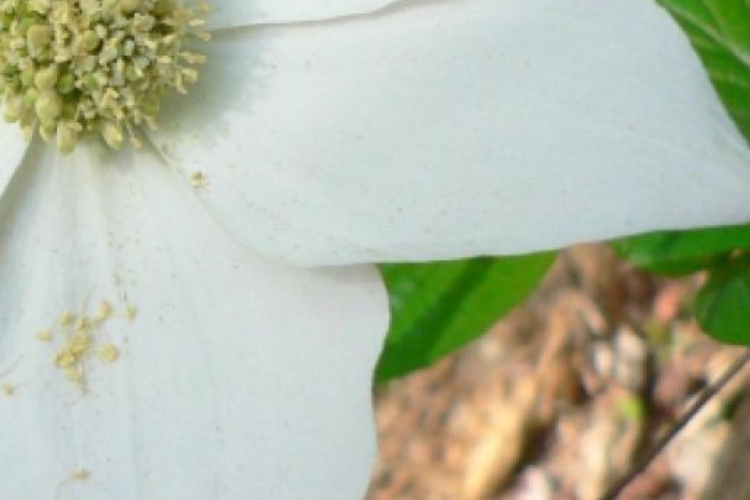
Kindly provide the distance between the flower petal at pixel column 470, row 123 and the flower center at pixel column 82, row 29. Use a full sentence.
Measured point to point, the flower petal at pixel column 470, row 123 and the flower center at pixel column 82, row 29 are 1.6 inches apart.
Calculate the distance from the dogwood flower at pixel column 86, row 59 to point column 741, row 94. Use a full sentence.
Measured point to point, the dogwood flower at pixel column 86, row 59 and point column 741, row 94 are 2.8 inches apart.
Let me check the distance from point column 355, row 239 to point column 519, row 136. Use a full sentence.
Point column 355, row 239 and point column 519, row 136 sit about 0.7 inches from each other.
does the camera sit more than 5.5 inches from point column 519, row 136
Yes
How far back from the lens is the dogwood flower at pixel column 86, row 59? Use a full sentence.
The image puts the dogwood flower at pixel column 86, row 59 at a depth of 8.9 inches.
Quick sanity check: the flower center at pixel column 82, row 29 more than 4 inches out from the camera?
Yes
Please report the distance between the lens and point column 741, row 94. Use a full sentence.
Looking through the camera, point column 741, row 94 is about 9.4 inches away.
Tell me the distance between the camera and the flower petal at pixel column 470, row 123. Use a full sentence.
Relative to the camera, the flower petal at pixel column 470, row 123 sits at a depth of 8.2 inches.
